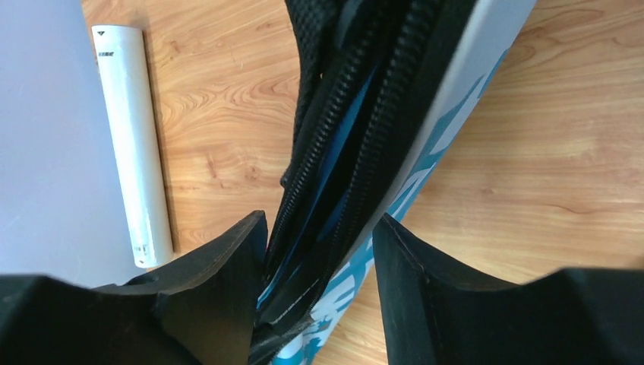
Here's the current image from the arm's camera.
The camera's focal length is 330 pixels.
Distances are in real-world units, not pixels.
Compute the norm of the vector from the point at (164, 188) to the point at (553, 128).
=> About 0.563 m.
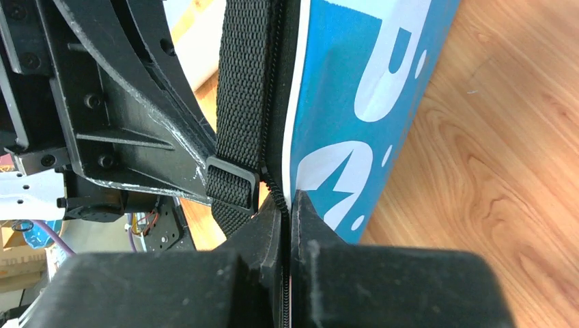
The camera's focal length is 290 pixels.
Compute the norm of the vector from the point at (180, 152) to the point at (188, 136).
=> About 0.009 m.
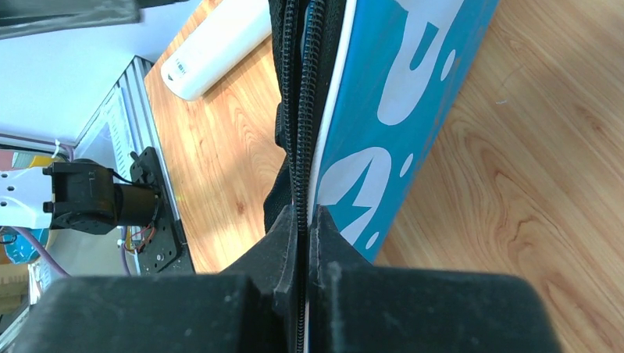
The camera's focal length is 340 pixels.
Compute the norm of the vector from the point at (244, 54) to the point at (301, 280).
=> About 0.399 m.
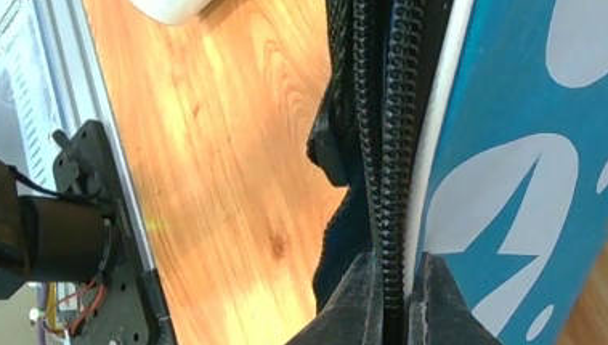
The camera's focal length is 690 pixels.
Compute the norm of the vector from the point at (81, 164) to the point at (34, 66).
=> About 0.156 m.
